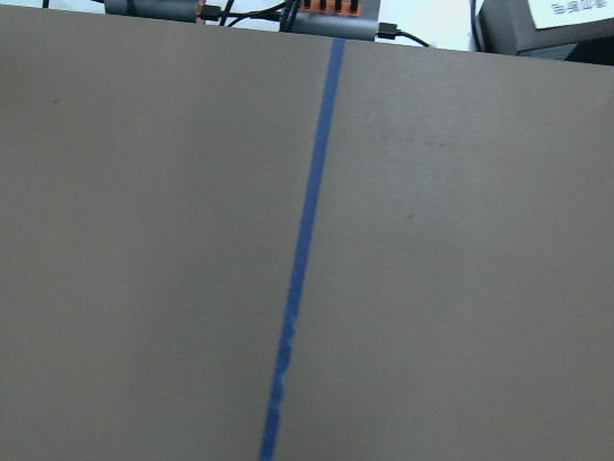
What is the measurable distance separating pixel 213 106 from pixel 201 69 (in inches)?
1.32

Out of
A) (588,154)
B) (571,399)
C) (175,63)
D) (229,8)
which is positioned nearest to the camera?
(571,399)

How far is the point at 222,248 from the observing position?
392 mm

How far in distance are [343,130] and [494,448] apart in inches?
9.98

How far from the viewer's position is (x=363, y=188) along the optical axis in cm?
39.5

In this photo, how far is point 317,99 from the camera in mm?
410

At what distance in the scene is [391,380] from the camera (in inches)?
14.48

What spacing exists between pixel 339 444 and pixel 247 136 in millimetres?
238

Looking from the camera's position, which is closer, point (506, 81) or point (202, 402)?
point (202, 402)

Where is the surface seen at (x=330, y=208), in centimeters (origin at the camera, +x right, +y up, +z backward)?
(1.7, 1.7, -39.4)

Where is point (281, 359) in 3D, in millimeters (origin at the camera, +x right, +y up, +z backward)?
(-18, -93, -374)

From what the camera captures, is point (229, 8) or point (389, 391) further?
point (229, 8)

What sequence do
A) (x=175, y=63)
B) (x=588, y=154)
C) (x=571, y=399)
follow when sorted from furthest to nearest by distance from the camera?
(x=175, y=63), (x=588, y=154), (x=571, y=399)

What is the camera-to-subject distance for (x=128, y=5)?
49.8cm

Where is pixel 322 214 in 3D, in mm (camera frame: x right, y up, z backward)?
(11, 12, -393)

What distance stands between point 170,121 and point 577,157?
0.31 meters

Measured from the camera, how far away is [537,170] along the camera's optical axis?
0.39 metres

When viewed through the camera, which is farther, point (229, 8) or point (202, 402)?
point (229, 8)

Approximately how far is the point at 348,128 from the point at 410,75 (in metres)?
0.07

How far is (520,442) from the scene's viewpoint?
0.36m

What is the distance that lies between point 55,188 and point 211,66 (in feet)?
0.51

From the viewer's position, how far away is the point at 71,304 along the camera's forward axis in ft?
1.28

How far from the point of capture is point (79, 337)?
384 mm
